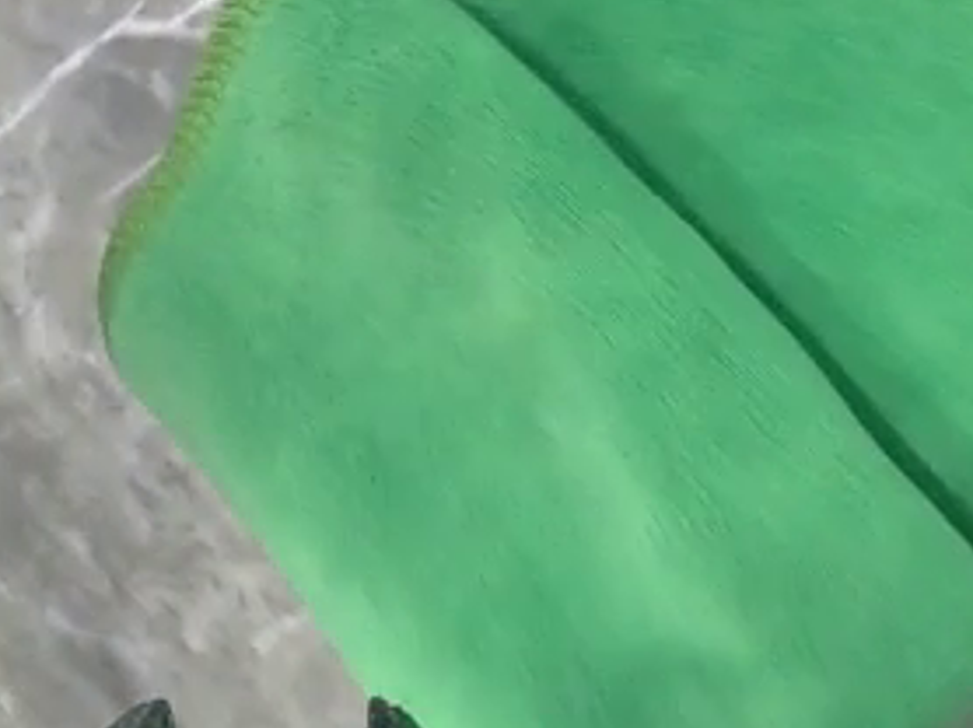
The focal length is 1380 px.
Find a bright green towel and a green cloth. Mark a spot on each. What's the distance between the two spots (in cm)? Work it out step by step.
Bright green towel: at (579, 512), depth ≈ 21.5 cm
Green cloth: at (712, 313), depth ≈ 20.3 cm
Difference across the image ≈ 3.4 cm
Depth difference = 21.5 − 20.3 = 1.2 cm
Straight-line distance = √(difference across the image² + depth difference²) = √(3.4² + 1.2²) = 3.6 cm
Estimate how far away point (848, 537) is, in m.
0.192
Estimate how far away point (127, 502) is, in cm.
32.9
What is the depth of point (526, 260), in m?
0.216
